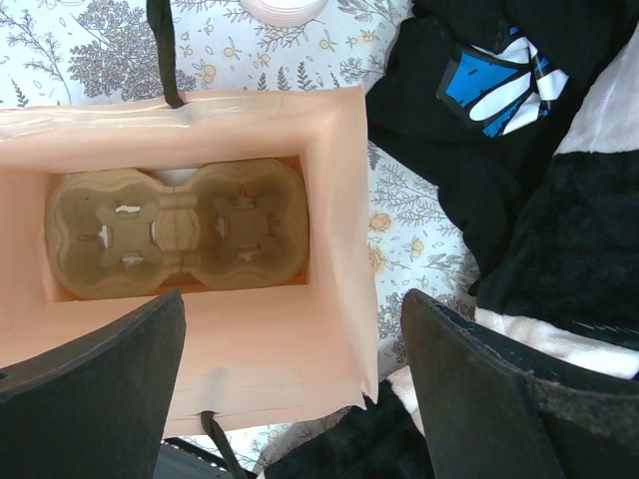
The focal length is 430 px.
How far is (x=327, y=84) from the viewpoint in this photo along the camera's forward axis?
40.6cm

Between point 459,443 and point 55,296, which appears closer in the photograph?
point 459,443

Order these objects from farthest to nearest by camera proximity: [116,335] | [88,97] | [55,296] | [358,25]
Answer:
[358,25] → [88,97] → [55,296] → [116,335]

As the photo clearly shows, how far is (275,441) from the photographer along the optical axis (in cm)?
42.6

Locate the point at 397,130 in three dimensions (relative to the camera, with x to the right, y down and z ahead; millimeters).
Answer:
(66, -94, 375)

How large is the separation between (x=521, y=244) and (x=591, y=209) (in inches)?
2.22

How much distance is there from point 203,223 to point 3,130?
0.658ft

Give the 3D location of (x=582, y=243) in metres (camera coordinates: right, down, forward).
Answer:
(0.187, 0.003, 0.317)

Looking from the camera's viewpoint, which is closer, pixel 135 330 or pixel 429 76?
pixel 135 330

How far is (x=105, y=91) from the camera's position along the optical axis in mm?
379

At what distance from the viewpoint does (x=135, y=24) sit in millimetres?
378

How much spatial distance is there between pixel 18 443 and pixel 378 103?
371 mm

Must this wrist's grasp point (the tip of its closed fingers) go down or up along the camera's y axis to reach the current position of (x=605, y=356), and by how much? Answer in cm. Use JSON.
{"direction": "down", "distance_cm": 5.4}

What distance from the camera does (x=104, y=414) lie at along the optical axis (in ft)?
0.275

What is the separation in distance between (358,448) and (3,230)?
0.316 metres

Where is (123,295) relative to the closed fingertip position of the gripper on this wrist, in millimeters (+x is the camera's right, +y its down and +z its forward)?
(-154, 27, 200)

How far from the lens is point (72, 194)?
352mm

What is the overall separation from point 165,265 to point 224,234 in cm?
6.4

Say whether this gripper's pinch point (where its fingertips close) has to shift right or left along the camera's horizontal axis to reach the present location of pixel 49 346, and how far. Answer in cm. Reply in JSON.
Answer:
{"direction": "left", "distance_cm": 16.6}

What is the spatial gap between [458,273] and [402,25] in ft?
0.783

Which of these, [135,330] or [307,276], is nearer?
[135,330]

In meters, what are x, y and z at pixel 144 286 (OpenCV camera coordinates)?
(-0.147, 0.040, 0.352)

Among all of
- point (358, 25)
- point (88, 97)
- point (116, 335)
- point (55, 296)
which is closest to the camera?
point (116, 335)

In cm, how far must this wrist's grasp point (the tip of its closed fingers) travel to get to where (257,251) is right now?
24.9

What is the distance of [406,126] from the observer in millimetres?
374

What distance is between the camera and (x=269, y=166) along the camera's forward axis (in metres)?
0.360

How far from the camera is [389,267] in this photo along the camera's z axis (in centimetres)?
42.8
